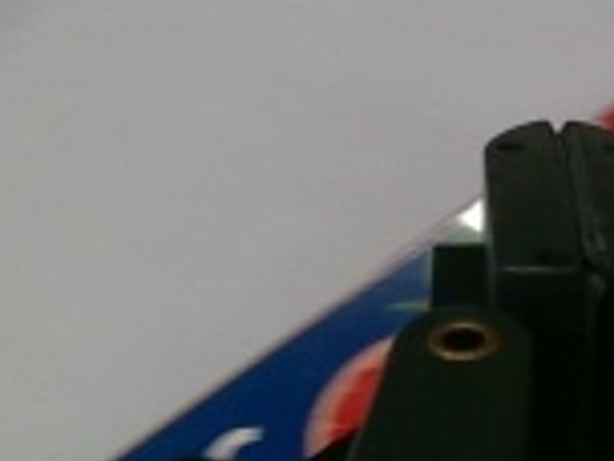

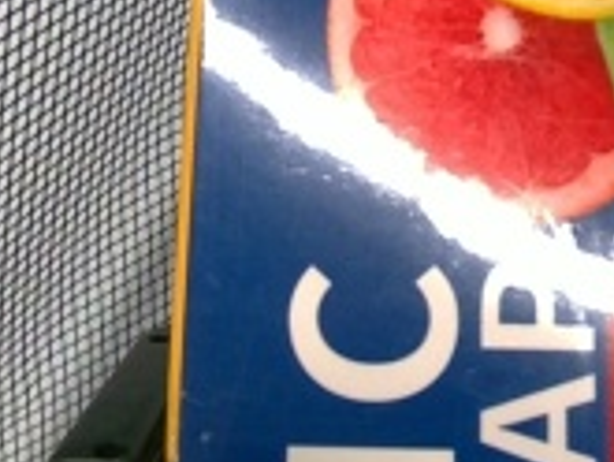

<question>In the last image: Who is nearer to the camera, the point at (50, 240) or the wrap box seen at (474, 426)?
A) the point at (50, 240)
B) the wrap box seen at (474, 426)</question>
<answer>B</answer>
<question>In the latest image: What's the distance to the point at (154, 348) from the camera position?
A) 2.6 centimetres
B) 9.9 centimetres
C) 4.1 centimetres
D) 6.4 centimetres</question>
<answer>B</answer>
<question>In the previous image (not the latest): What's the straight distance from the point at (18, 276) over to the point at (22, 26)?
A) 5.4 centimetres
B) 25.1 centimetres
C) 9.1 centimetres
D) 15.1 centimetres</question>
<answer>C</answer>
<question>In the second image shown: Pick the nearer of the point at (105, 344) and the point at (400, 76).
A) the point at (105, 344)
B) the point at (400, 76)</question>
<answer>B</answer>
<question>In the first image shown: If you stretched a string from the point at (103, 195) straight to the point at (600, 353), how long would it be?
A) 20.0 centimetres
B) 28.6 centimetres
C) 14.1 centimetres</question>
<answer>A</answer>
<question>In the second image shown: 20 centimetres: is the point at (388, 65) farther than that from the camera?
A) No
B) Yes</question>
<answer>A</answer>
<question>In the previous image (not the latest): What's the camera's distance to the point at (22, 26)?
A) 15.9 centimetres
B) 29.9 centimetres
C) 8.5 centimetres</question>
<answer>B</answer>
